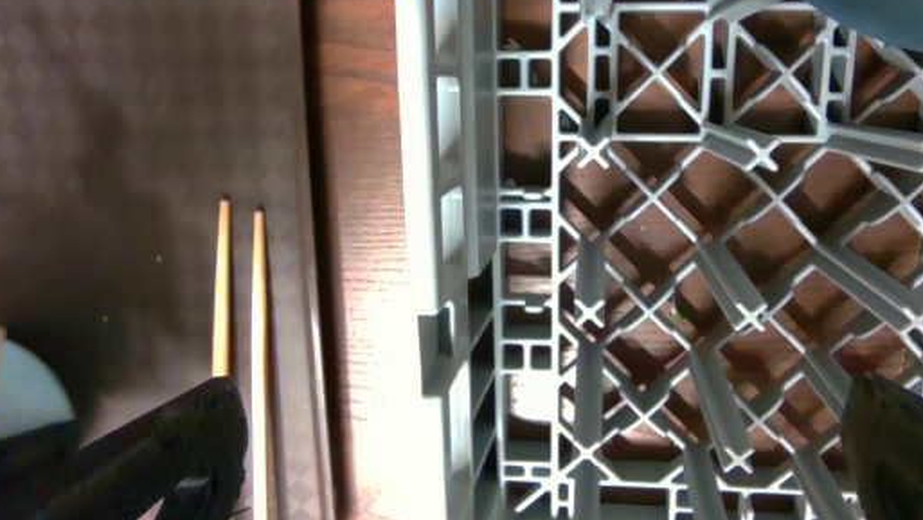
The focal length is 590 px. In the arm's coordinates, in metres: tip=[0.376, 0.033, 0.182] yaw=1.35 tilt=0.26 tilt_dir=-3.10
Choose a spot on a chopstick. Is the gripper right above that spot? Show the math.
Chopstick: pixel (220, 348)
Where the gripper would land: (578, 215)
Gap right in the image ≈ -0.189 m
Gap up in the image ≈ -0.075 m
Image right, in the arm's axes = (cos(yaw), sin(yaw)) = (cos(1.35), sin(1.35)) = (0.219, 0.976)
Image up, in the arm's axes = (-sin(yaw), cos(yaw)) = (-0.976, 0.219)
Move = gap right · image right + gap up · image up = -0.189 · (0.219, 0.976) + (-0.075) · (-0.976, 0.219) = (0.032, -0.201) m
Goal = tip + move = (0.376, 0.033) + (0.032, -0.201) = (0.408, -0.168) m
Distance to move = √(0.032² + (-0.201)²) = 0.204 m
Lined up (within 0.02 m)? 0.204 ≥ 0.02, so no
